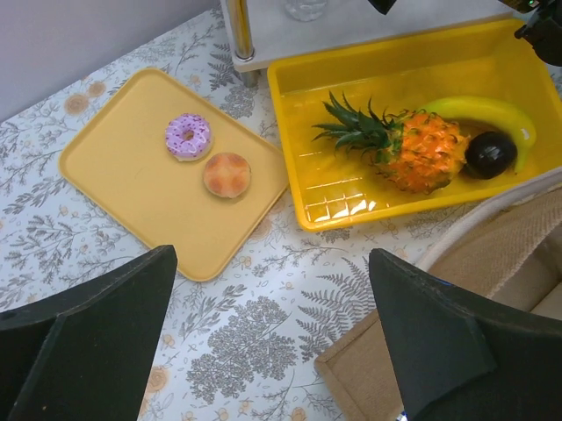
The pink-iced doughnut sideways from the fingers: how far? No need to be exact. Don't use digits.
Thirteen centimetres left.
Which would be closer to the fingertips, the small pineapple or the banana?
The small pineapple.
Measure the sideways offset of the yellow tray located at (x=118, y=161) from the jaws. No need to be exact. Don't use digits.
Twenty-three centimetres left.
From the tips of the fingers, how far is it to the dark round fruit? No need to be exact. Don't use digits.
Forty-one centimetres.
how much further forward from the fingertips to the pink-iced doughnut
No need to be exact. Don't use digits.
Thirty-three centimetres.
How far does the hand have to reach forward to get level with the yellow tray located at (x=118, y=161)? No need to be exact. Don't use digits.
Thirty-one centimetres.
